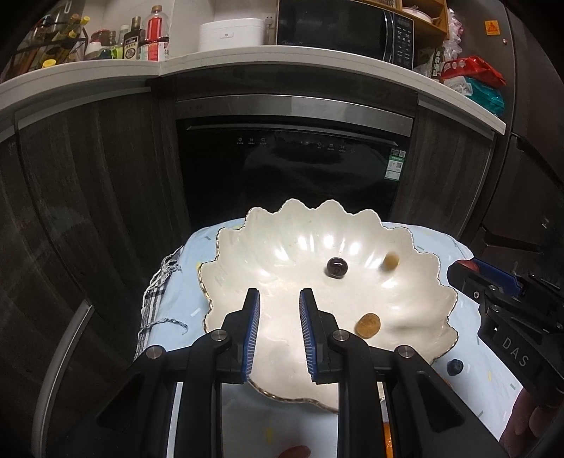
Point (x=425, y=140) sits 41.1 cm from the camera.
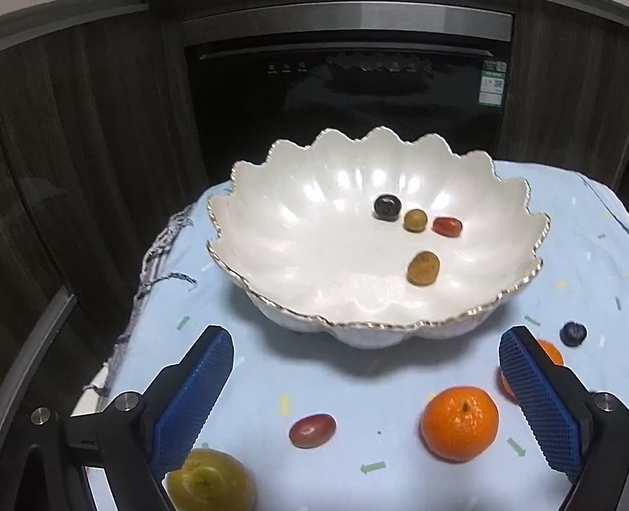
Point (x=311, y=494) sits 16.9 cm from the camera.
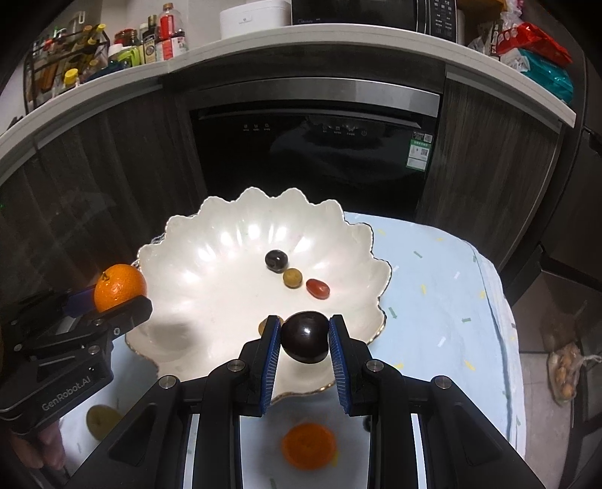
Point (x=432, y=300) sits 25.7 cm from the camera.
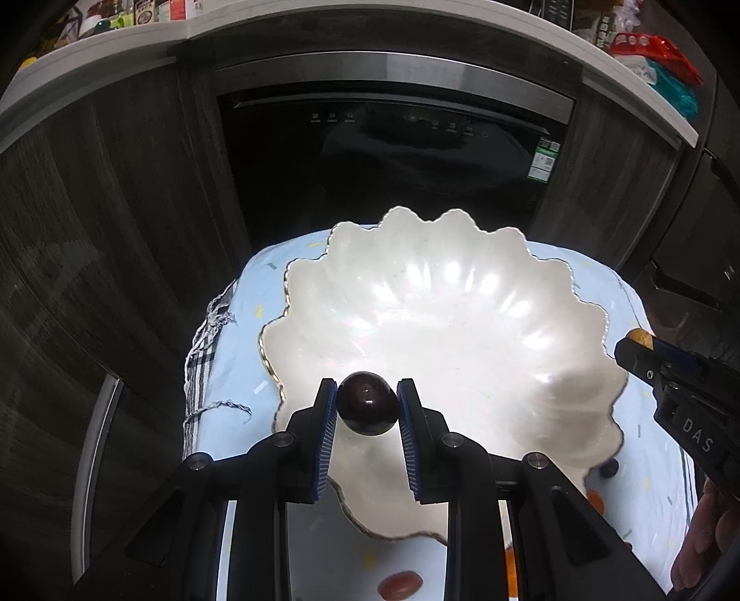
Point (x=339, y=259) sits 23.2 cm from the camera.
